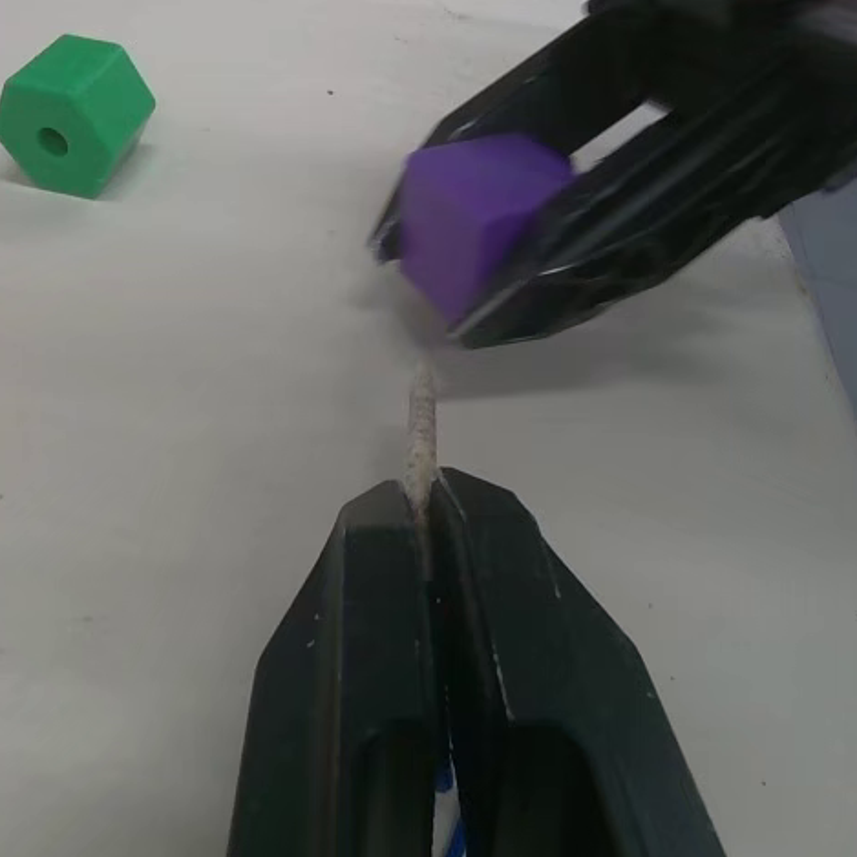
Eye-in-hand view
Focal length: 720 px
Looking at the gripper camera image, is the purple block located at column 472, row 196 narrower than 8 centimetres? yep
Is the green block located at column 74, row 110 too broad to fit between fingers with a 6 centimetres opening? nope
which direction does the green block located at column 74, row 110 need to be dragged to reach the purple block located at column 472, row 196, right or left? right
